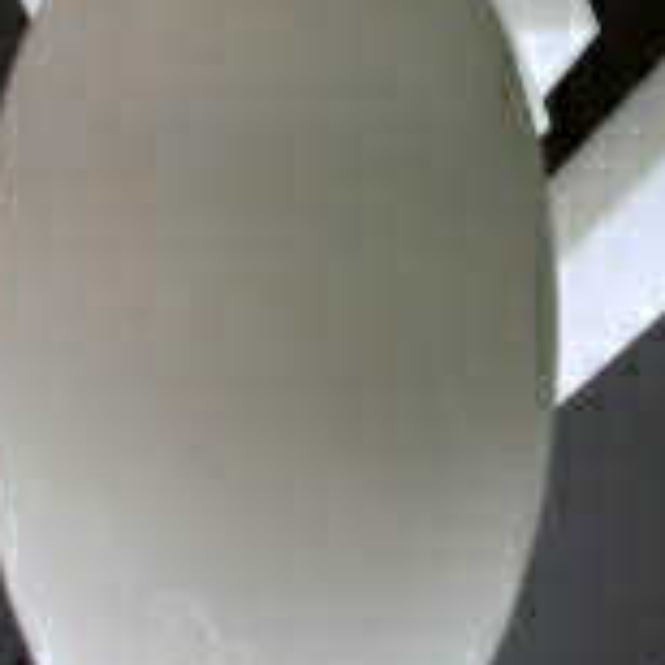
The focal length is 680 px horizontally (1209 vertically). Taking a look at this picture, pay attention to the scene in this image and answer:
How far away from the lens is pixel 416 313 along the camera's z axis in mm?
73

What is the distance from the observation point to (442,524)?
2.86 inches

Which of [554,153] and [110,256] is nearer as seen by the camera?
[110,256]

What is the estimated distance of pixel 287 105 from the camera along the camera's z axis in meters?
0.07

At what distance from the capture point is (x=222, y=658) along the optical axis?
74mm

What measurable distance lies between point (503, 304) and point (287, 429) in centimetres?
2.4

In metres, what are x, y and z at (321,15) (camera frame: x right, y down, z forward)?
(-0.001, -0.019, 0.074)

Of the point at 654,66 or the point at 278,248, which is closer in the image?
the point at 278,248

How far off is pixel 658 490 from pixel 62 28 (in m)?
0.20

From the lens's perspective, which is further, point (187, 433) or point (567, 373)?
point (567, 373)

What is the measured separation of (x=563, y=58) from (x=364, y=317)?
12.1cm

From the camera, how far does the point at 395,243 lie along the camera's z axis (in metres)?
0.07

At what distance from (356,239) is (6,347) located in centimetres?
4.0

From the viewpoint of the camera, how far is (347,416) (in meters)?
0.07

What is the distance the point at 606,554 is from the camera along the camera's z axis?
0.23 metres

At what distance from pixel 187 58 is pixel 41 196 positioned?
0.062 ft

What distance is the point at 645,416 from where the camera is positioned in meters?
0.21

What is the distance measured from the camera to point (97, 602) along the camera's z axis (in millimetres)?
76

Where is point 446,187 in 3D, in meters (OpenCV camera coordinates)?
(0.012, -0.009, 0.074)

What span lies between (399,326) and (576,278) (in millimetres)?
110

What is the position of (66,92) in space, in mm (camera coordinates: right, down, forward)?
(-30, -15, 76)
